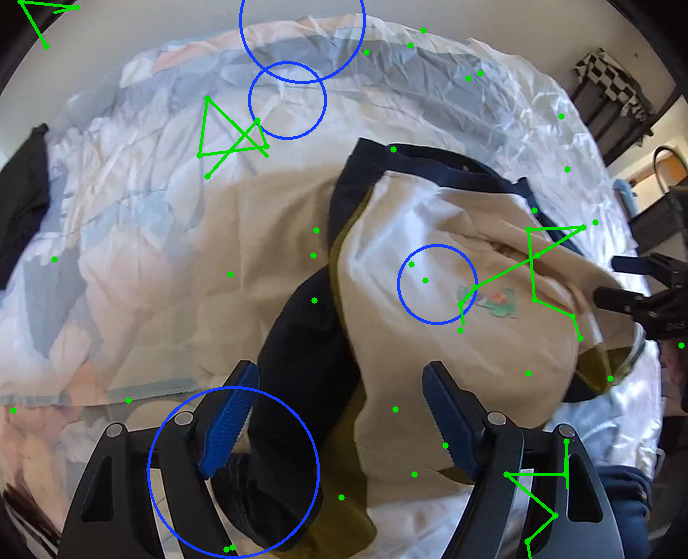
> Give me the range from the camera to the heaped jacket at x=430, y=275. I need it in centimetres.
16.1 centimeters
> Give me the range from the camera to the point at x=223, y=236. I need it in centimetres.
21.1 centimeters
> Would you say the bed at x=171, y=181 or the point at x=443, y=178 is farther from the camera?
the bed at x=171, y=181
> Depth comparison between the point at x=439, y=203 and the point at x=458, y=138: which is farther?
the point at x=458, y=138
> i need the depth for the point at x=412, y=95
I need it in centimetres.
28.5 centimeters
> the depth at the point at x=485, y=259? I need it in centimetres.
17.8 centimeters
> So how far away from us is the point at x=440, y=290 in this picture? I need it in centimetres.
15.6 centimeters
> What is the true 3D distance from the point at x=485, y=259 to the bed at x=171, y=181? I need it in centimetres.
30.5 centimeters
